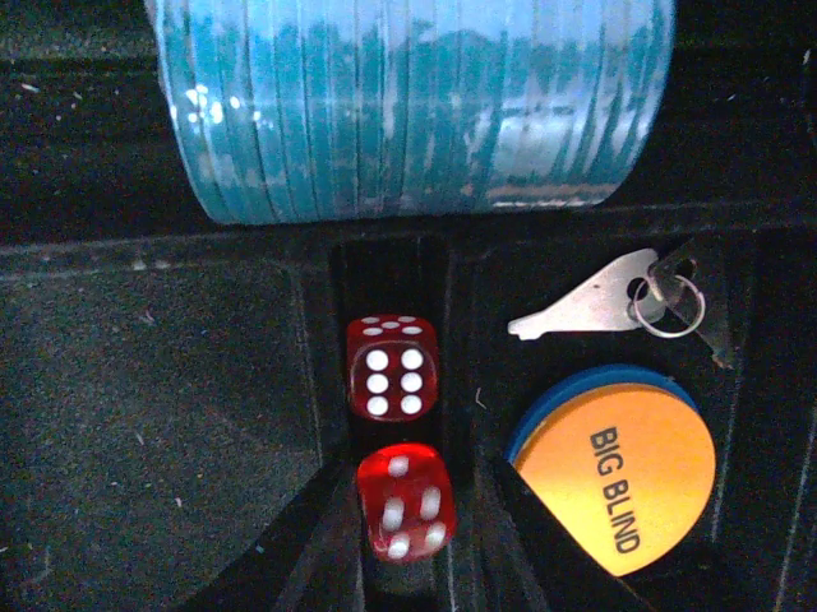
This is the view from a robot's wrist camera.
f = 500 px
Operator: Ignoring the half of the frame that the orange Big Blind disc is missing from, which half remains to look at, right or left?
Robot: Right
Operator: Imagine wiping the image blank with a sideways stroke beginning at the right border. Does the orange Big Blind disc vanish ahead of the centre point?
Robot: Yes
